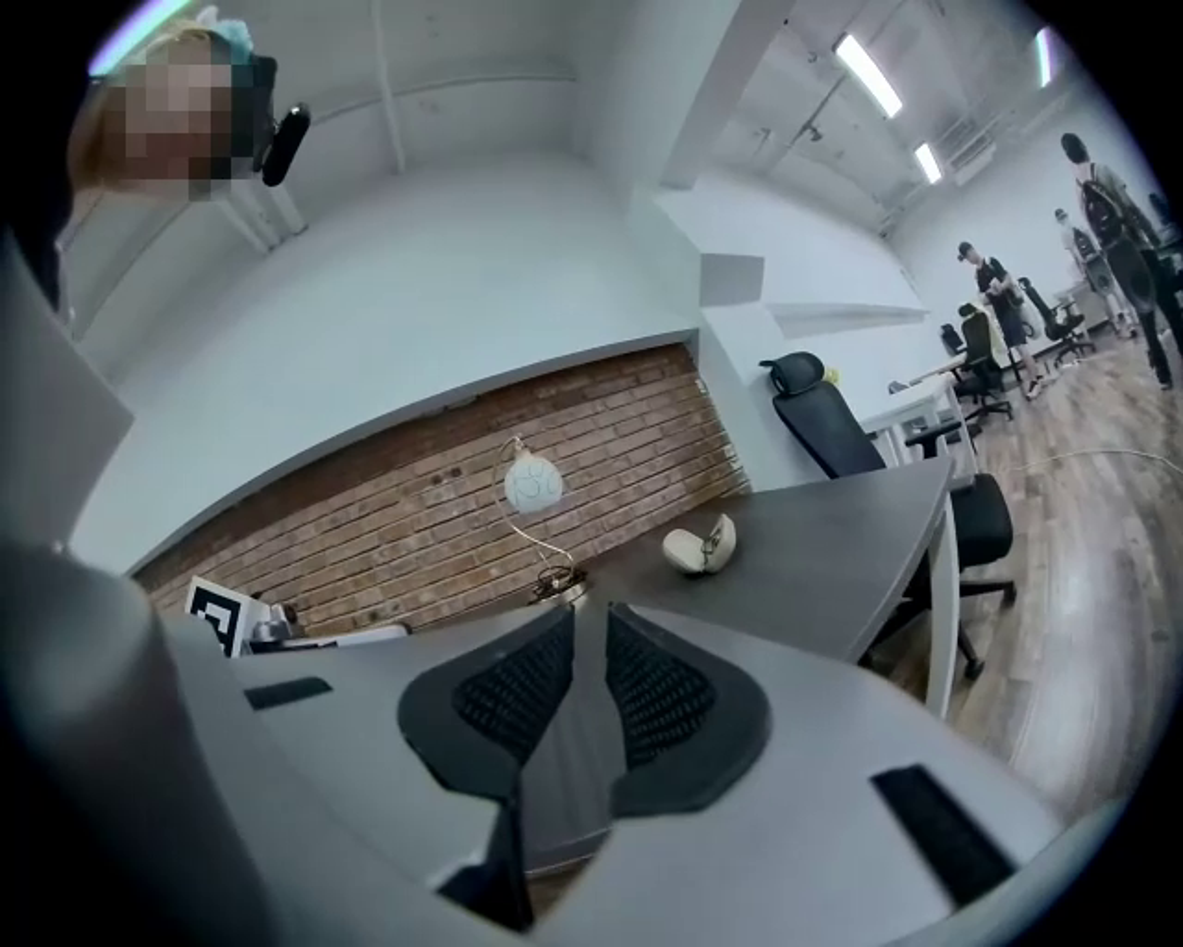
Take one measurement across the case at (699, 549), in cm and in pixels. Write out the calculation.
Real size ≈ 12.4 cm
Opposite edges: (666, 560), (737, 538)
Apparent size = √((737 - 666)² + (560 - 538)²) = 74 px
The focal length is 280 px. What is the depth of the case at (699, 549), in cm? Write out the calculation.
Depth = focal length × real size / apparent size = 280 × 12.4 / 74 = 46.9 cm
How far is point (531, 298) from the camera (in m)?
0.94
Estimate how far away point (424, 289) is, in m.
0.86
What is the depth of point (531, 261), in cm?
97.6
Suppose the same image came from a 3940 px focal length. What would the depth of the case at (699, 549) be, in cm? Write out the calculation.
Depth = focal length × real size / apparent size = 3940 × 12.4 / 74 = 660.2 cm
